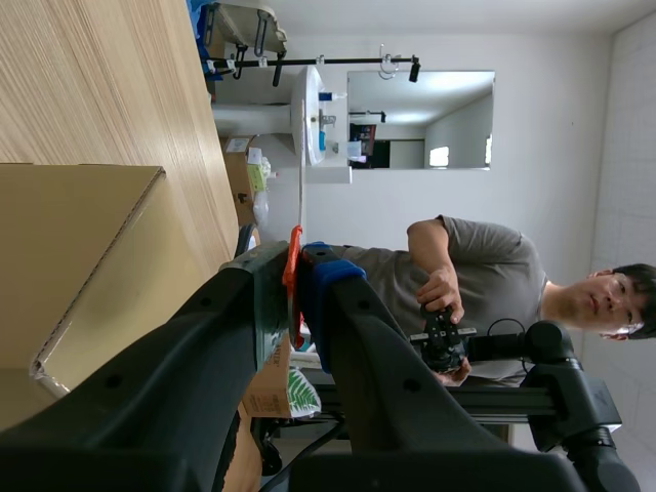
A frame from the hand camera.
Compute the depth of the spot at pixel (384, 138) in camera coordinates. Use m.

2.686m

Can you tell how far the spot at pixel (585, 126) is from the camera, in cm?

238.4cm

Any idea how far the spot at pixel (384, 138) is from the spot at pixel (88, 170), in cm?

264.3cm

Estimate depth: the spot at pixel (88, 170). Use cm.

16.9cm

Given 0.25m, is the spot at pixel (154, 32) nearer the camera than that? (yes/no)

no

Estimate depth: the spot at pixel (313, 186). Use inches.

101.1in

